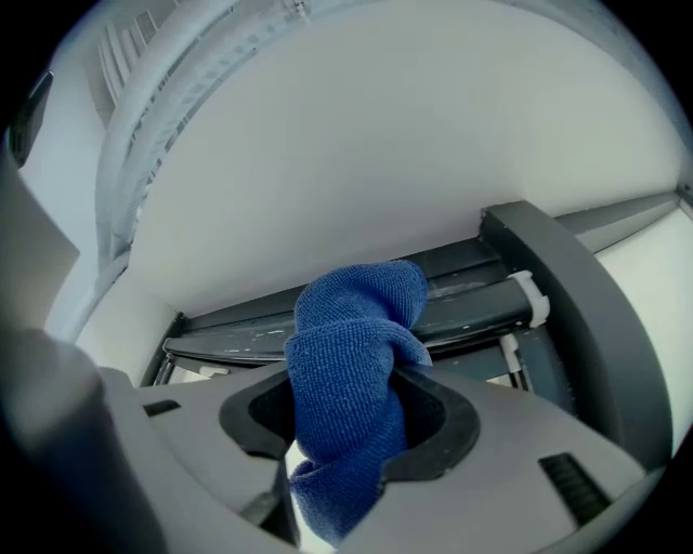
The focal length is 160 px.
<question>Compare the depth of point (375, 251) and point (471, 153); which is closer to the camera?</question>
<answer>Point (471, 153).</answer>
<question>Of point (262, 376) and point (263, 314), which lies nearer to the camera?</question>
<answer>Point (262, 376).</answer>
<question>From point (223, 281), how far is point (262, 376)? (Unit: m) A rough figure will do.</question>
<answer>0.31 m.</answer>
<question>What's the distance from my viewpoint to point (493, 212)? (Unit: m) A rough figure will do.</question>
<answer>0.16 m.</answer>
